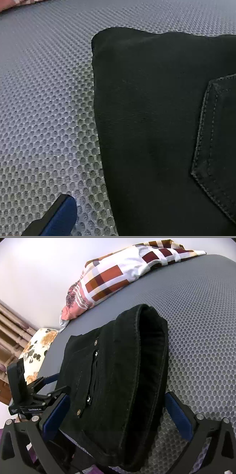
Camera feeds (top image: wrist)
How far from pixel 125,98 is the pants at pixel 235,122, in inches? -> Just about 2.8 in.
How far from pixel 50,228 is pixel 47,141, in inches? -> Just about 3.3 in.
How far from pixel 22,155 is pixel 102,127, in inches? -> Just about 2.8 in.
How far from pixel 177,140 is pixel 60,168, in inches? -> Just about 3.2 in.
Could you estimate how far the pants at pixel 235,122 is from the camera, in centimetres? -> I'd say 12.0 cm.
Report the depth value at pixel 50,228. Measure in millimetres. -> About 86 mm from the camera.
